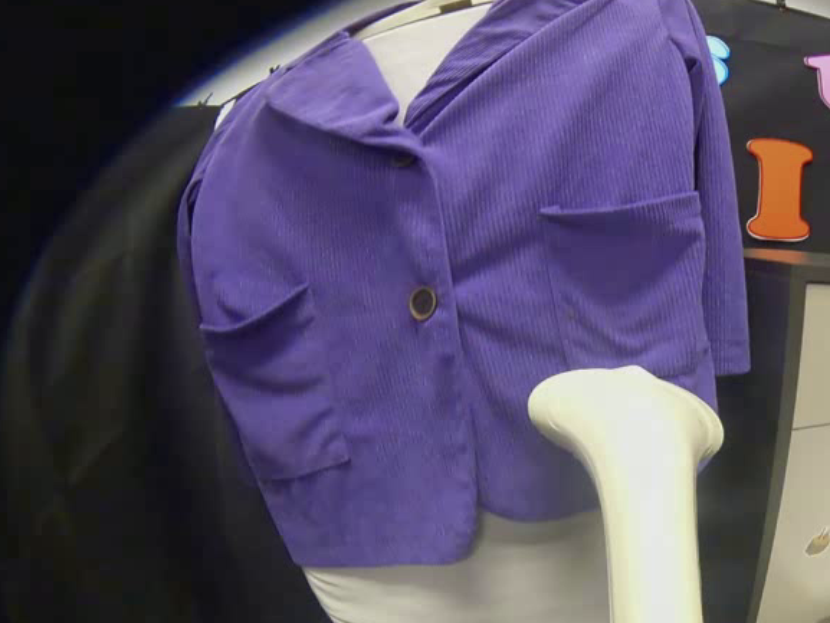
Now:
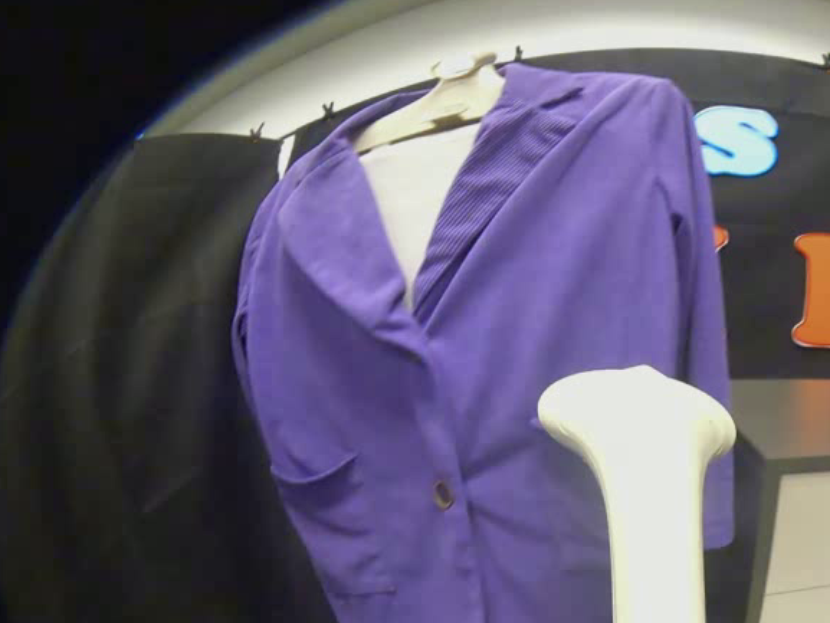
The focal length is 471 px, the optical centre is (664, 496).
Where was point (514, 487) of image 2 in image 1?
[513, 287]
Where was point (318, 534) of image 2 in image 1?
[251, 400]
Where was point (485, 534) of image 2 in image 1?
[475, 350]
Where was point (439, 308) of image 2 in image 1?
[438, 118]
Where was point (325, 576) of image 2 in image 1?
[259, 457]
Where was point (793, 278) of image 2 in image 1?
[742, 175]
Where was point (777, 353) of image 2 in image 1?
hidden
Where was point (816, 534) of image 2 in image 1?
out of view
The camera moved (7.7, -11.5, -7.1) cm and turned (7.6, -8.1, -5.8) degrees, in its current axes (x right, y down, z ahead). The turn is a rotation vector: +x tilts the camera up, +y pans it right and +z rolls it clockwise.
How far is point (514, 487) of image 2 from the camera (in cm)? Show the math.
Match in image 1: (513, 287)
Lens distortion: too large to triangulate
Depth ≈ 36.2 cm
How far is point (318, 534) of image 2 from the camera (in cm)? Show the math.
Match in image 1: (251, 400)
Lens distortion: too large to triangulate
Depth ≈ 36.5 cm
